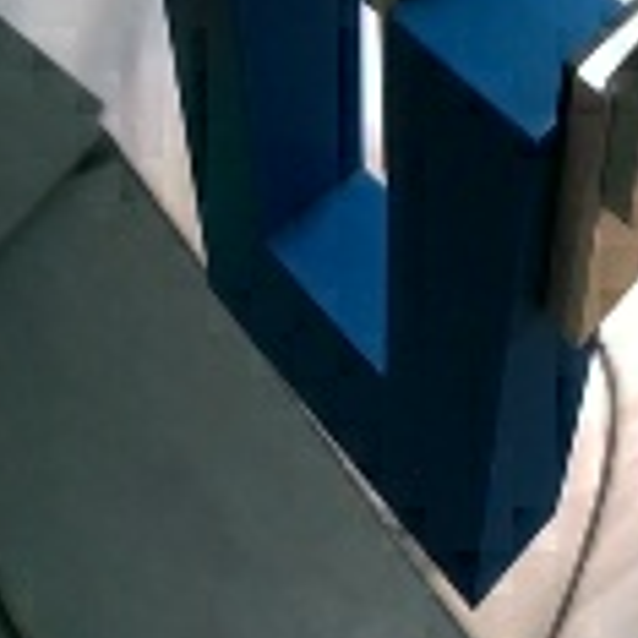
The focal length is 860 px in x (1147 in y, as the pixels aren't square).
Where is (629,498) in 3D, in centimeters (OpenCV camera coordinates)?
(20.3, 8.8, 53.3)

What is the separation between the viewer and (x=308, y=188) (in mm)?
199

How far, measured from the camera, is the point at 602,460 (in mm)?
543

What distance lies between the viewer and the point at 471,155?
0.125m

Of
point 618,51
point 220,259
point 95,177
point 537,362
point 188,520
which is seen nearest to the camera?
point 618,51

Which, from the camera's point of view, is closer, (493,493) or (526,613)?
(493,493)

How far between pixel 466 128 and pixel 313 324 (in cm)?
7.6

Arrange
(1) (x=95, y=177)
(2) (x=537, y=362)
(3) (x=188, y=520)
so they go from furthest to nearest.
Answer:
(1) (x=95, y=177)
(3) (x=188, y=520)
(2) (x=537, y=362)

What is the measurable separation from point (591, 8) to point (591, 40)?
0.070ft

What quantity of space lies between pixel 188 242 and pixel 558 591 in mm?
333

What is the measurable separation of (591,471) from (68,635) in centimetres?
32.6

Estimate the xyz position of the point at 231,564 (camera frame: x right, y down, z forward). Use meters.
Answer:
(-0.050, 0.108, 0.509)

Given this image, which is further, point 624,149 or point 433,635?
point 433,635

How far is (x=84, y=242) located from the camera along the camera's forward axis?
653mm

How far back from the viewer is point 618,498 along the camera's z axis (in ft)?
1.758

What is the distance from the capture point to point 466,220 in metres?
0.132

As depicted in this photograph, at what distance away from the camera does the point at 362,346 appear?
0.604 ft

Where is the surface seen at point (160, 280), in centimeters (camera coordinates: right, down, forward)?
(-11.0, -2.0, 63.8)

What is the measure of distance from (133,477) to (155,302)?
118 mm

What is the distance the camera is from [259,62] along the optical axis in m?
0.175

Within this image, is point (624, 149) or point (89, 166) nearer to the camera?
point (624, 149)

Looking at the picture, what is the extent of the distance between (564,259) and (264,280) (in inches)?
3.63

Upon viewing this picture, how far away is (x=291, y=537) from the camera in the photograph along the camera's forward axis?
0.522m
